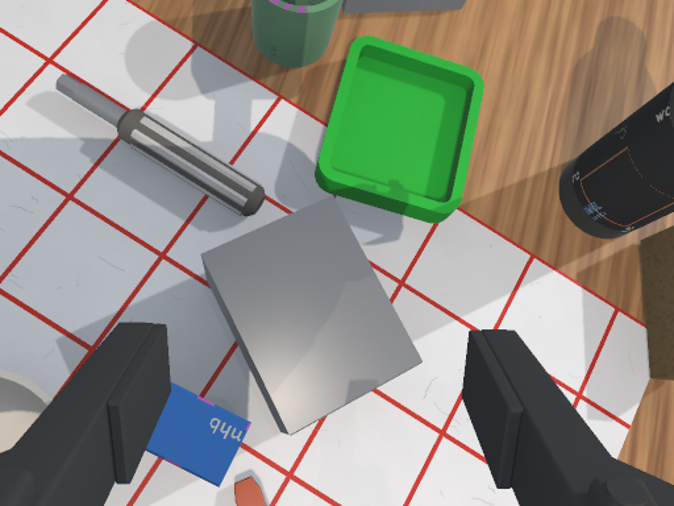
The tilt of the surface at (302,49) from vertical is 3°.
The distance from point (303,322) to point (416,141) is 13.0cm.
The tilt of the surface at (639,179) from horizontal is 90°.
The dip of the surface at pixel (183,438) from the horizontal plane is 0°.
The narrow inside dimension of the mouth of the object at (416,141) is 6.4cm.
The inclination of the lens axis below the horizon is 72°.
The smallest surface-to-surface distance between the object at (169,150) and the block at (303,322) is 1.8cm.
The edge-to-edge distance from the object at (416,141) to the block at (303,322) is 2.1cm.
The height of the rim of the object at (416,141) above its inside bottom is 1.1cm.
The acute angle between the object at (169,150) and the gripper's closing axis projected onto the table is 30°.
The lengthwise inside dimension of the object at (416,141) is 7.5cm.
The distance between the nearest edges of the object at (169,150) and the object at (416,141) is 2.8cm.
